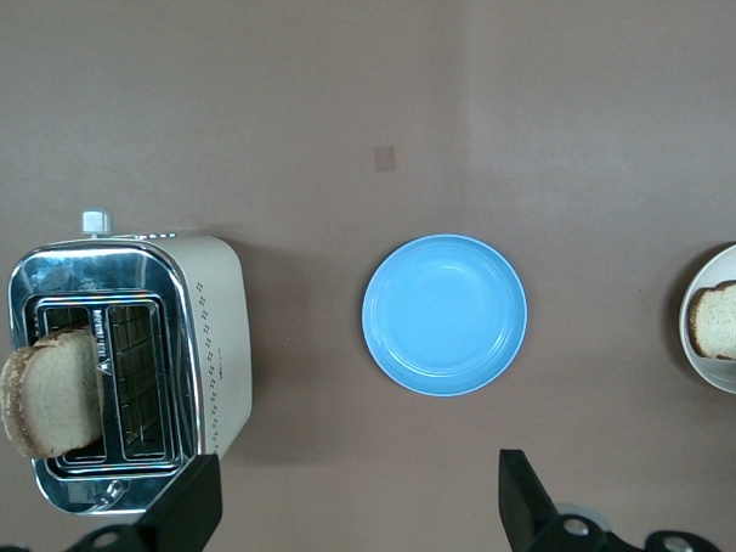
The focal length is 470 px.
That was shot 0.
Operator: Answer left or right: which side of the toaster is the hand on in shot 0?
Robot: Right
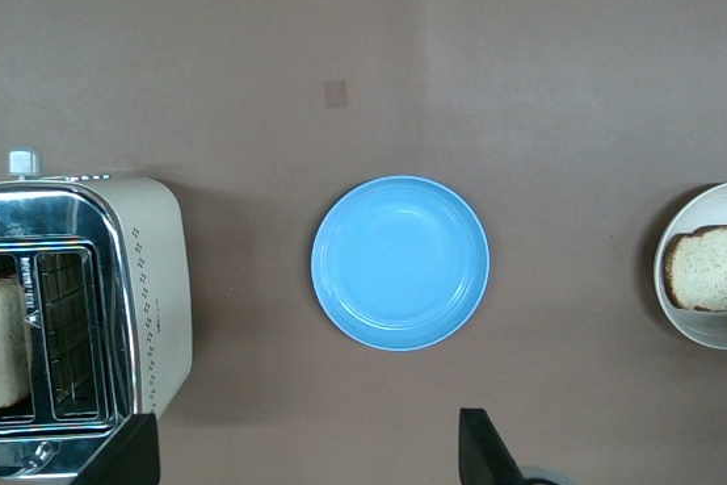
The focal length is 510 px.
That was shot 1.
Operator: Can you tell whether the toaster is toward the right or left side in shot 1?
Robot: Left
